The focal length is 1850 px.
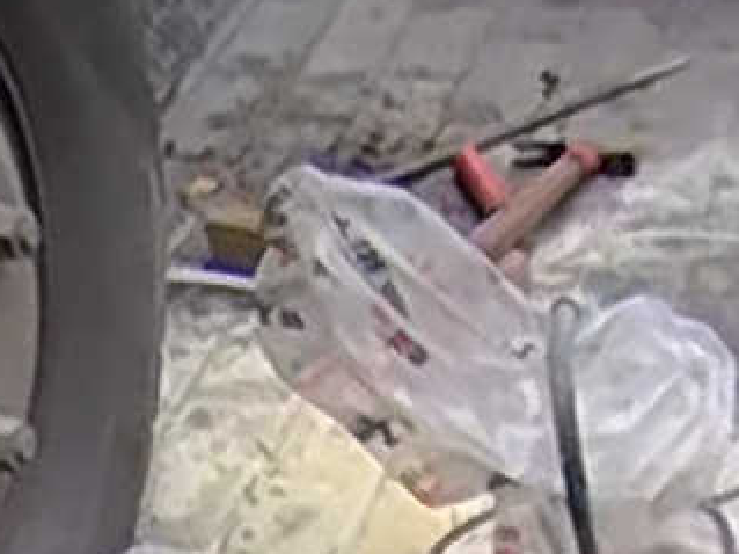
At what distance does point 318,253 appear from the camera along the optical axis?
1109 millimetres

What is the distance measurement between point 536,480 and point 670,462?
11.4cm

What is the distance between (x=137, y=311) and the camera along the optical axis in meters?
1.270

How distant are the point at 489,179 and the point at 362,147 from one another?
7.28 inches

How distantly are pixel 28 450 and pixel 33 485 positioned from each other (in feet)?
0.071

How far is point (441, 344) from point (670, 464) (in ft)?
0.591

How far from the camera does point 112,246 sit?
1.231 meters

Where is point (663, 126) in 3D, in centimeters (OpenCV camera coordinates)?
(30.1, -15.4, 189.8)

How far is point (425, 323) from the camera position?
110.1 centimetres

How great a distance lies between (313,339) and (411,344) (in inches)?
2.92

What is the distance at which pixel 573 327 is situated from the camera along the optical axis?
1168 millimetres

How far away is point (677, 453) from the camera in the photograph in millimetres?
1172

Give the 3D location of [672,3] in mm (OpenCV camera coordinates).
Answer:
(357, -321, 2189)

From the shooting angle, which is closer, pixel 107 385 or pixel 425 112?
pixel 107 385

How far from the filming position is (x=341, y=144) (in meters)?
1.961

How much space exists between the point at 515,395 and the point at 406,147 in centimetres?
84.4

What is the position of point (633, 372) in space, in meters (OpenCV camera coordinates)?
(0.168, 0.060, 1.171)

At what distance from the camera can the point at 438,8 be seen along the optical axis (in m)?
2.242

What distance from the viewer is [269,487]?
4.777 ft
